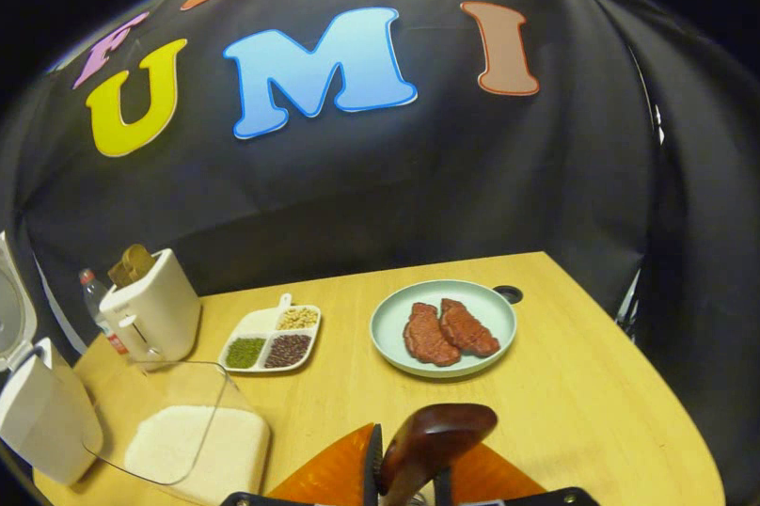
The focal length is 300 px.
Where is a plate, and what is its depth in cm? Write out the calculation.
Position in the image: (490, 308)
Edges: (371, 328), (515, 328)
Span in the image = 515 − 371 = 144 px
Real span ≈ 19.9 cm
Distance = focal length × real span ÷ span in the image = 300 × 19.9 ÷ 144 = 41.5 cm
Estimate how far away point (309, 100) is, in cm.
40.6
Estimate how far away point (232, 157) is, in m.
0.446
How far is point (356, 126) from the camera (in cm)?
44.8
